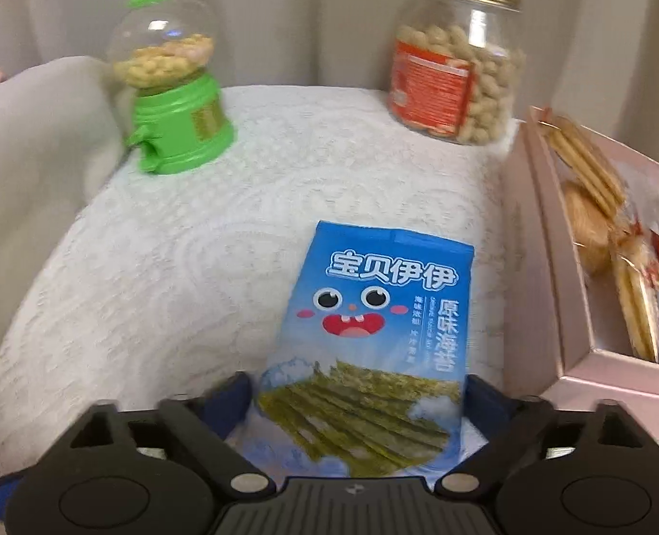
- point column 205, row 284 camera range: 195 mm
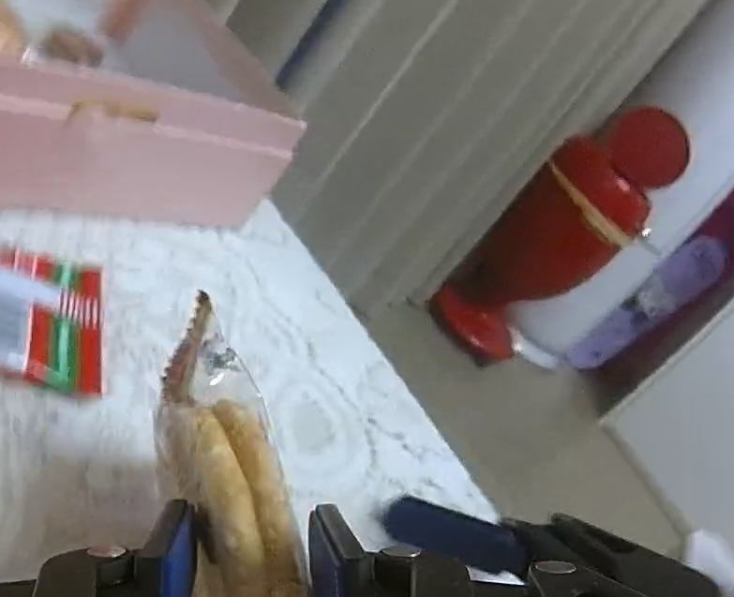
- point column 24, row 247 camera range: 255 mm
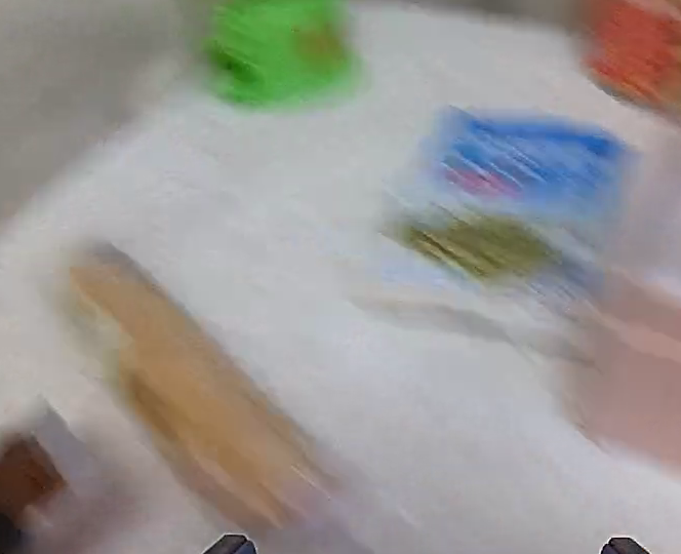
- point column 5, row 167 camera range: 386 mm
